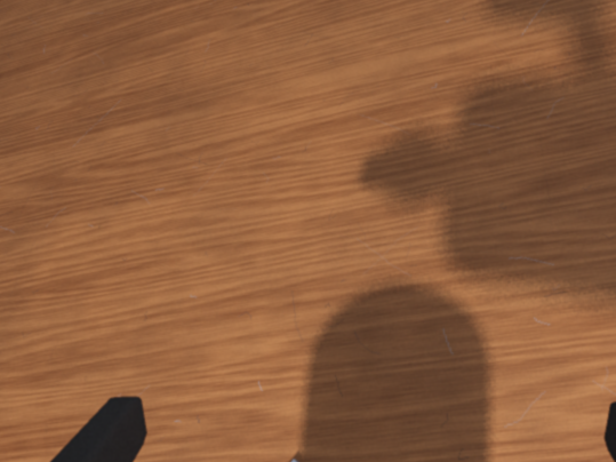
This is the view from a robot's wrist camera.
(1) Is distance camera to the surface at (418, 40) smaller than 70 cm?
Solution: yes
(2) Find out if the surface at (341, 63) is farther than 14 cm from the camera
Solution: yes
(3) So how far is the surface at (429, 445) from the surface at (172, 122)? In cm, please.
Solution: 25.9 cm
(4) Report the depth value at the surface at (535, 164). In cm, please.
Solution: 24.3 cm
